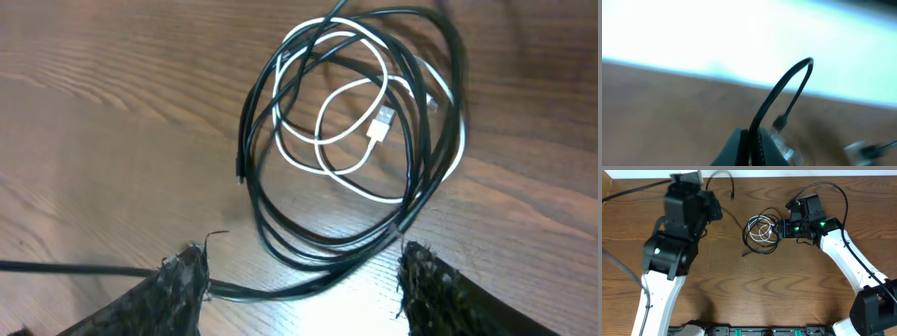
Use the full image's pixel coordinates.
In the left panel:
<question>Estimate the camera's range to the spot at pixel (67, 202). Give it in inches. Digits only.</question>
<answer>17.4</answer>
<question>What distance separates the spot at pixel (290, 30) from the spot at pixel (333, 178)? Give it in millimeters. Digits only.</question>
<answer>141</answer>
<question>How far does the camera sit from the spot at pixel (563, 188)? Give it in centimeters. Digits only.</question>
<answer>18.3</answer>
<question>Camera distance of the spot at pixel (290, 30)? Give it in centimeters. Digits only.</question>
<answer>27.7</answer>
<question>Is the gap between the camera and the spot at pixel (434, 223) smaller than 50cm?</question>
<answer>Yes</answer>
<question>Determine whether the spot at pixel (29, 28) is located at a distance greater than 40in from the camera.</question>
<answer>No</answer>
